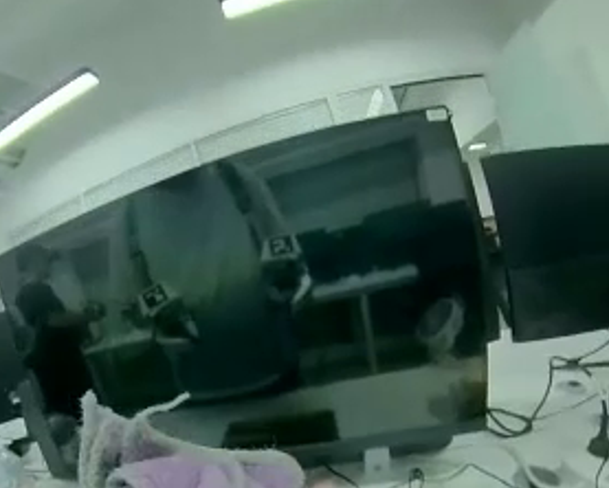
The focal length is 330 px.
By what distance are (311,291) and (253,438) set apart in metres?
0.197

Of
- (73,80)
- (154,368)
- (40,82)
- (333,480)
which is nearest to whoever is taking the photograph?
(154,368)

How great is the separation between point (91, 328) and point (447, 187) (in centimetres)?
45.7

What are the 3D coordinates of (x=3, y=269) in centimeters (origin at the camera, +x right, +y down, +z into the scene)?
(-42.0, 0.4, 35.7)

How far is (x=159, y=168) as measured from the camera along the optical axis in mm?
2996

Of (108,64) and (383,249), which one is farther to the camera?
(108,64)

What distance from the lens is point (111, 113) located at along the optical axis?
3000 millimetres

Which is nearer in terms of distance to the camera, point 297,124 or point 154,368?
point 154,368

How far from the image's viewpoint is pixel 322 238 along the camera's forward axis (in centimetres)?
38.0

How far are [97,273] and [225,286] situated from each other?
16.6cm

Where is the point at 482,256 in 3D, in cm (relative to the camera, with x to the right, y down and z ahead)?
(20.0, 0.5, 38.8)

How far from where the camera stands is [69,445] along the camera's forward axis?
349 millimetres

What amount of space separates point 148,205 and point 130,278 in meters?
0.090

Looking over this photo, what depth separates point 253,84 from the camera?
120.22 inches

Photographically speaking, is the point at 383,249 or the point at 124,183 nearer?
the point at 383,249

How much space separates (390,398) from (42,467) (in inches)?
32.07

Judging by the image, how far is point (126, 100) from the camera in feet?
9.864

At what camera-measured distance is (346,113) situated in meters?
3.088

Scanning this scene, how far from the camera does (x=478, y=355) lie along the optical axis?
0.383 metres

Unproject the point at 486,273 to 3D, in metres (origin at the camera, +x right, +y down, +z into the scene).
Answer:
(0.207, 0.023, 0.388)

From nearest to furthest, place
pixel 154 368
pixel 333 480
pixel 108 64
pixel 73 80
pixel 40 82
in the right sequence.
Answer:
1. pixel 154 368
2. pixel 333 480
3. pixel 73 80
4. pixel 40 82
5. pixel 108 64

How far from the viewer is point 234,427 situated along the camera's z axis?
36.3cm

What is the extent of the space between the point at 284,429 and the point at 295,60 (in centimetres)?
327.7
